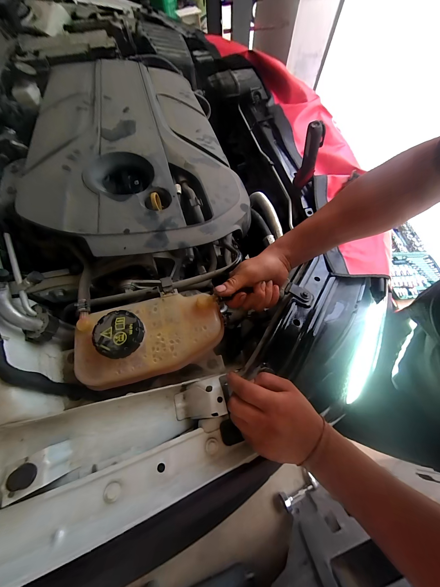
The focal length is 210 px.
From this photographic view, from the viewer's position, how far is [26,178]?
1.237 feet

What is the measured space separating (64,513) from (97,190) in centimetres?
46.1

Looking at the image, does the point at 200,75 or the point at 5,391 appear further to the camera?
the point at 200,75

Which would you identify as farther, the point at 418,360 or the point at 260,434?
the point at 418,360

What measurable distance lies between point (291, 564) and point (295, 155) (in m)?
1.34

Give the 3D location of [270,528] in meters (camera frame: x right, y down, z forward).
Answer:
(0.211, 0.985, 0.886)

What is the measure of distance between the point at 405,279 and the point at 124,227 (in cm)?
168.4

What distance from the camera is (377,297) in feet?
1.55

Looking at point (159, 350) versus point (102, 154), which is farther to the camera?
point (102, 154)

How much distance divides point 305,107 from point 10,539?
111.6cm

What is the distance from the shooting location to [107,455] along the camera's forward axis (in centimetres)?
28.1

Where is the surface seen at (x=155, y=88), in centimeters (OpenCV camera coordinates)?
(-16.6, -52.8, 54.5)

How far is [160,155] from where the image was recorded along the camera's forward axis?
44.4cm

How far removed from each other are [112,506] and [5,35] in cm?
127.1

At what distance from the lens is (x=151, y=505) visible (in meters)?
0.24

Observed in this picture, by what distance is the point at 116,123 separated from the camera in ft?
1.53

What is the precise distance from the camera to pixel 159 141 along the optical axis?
0.46m

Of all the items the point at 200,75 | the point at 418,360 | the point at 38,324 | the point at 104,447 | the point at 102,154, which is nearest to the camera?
the point at 104,447

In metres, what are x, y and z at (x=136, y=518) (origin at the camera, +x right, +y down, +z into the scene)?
(-0.093, 0.250, 0.234)

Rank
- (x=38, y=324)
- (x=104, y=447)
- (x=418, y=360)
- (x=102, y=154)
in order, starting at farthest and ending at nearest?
(x=102, y=154) > (x=418, y=360) > (x=38, y=324) > (x=104, y=447)

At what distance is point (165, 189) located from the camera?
1.341ft

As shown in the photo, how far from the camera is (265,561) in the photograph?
0.84m

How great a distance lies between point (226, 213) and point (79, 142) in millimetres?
331
